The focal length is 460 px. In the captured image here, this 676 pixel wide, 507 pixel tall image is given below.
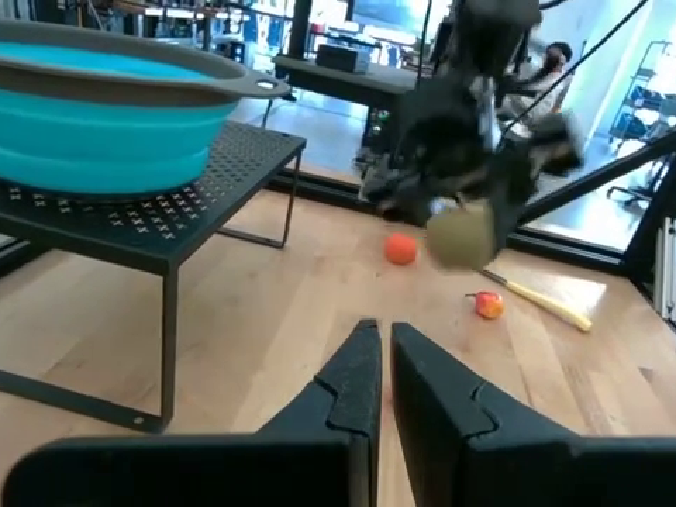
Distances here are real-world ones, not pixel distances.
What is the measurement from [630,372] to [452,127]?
12.97 inches

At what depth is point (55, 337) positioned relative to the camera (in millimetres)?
357

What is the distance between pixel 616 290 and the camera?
0.646 m

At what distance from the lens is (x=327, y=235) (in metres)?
0.624

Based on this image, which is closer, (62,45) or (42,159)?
(42,159)

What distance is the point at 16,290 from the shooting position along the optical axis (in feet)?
1.298

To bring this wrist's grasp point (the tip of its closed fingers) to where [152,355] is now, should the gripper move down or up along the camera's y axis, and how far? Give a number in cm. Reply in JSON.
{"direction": "down", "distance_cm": 6.1}

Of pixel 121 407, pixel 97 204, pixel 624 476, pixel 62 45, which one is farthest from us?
pixel 62 45

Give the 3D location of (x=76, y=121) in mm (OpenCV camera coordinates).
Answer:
(-129, -65, 225)

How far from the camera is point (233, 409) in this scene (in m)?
0.329

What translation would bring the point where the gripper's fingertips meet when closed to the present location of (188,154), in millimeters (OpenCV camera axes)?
(-103, -81, 173)

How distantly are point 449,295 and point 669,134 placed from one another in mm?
387

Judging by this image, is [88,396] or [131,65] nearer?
[88,396]

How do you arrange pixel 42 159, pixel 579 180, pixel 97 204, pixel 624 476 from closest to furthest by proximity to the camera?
pixel 624 476, pixel 42 159, pixel 97 204, pixel 579 180

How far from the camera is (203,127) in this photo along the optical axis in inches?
10.68

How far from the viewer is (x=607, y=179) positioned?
644mm

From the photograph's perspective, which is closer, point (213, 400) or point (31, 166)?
point (31, 166)

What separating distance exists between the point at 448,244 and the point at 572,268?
461mm

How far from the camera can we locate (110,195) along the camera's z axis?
26.9 centimetres

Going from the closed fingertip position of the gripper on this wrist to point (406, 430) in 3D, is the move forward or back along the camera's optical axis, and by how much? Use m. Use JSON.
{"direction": "back", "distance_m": 0.022}

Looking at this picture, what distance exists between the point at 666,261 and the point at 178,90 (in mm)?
688

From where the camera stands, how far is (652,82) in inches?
164.94

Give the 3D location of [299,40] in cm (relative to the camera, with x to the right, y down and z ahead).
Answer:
(-10.2, -56.4, 120.8)

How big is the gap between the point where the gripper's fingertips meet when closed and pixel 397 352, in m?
0.019

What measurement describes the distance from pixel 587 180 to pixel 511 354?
336 mm

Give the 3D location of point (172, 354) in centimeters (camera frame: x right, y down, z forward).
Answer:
(-10.1, 6.2, 27.8)

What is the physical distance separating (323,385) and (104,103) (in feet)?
0.682
